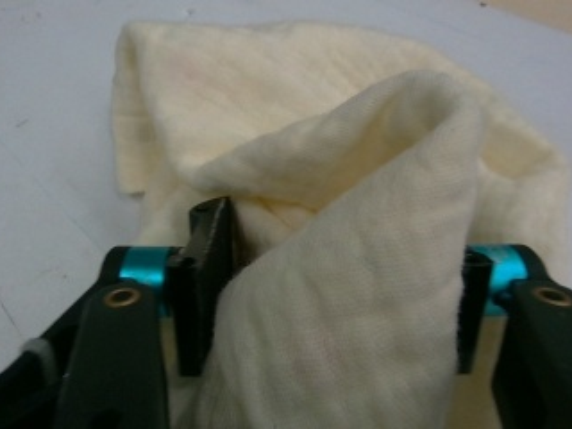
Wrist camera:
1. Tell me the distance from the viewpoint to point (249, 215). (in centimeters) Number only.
11.9
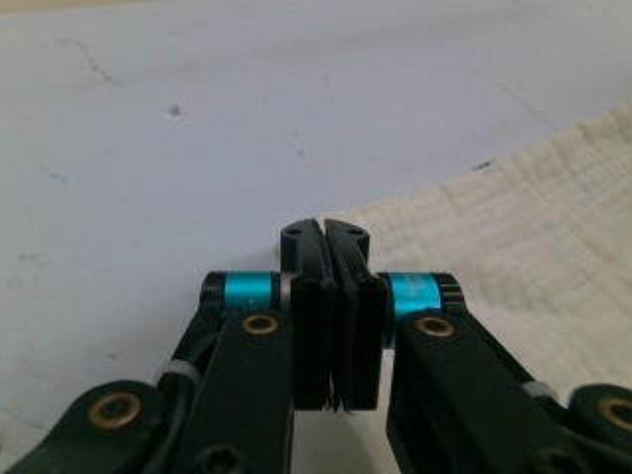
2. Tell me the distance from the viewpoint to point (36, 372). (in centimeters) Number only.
10.9
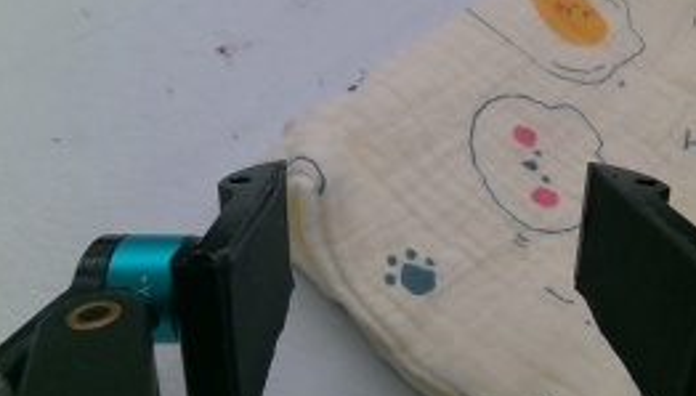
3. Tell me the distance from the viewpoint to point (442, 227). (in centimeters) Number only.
16.8
